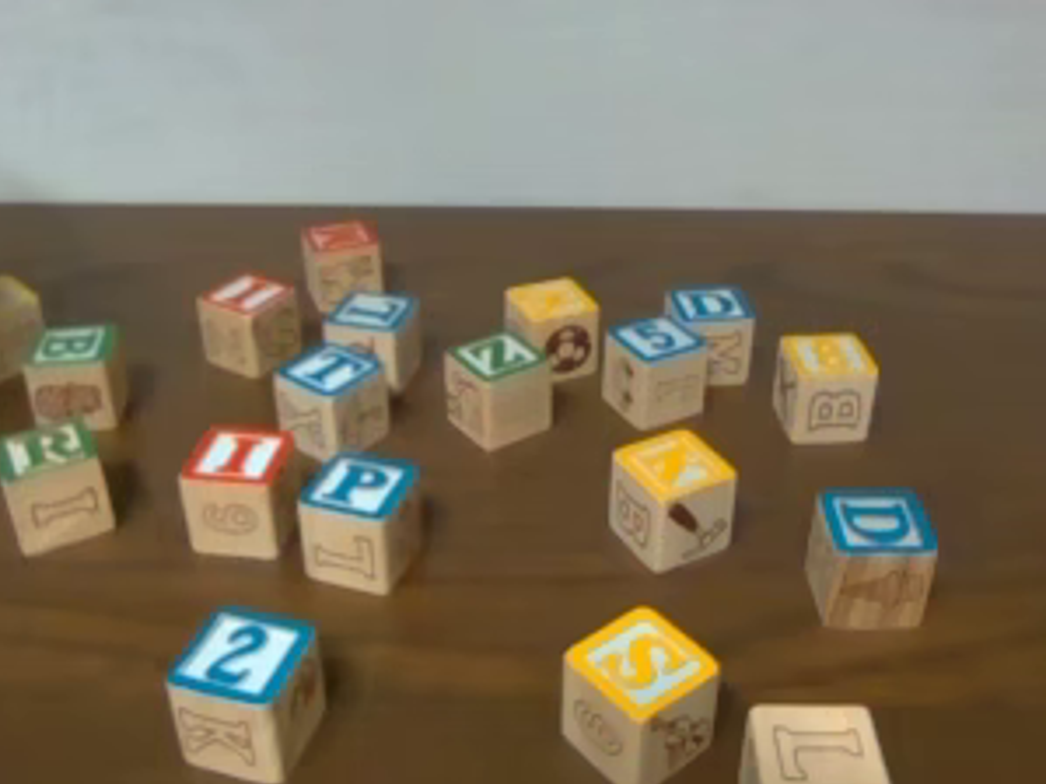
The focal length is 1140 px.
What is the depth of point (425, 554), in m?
0.37
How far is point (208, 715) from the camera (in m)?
0.28
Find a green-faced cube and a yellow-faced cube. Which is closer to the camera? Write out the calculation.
Green-faced cube: at (495, 369), depth ≈ 41.3 cm
Yellow-faced cube: at (673, 477), depth ≈ 35.2 cm
Comparison: 35.2 < 41.3
Answer: yellow-faced cube
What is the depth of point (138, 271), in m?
0.55
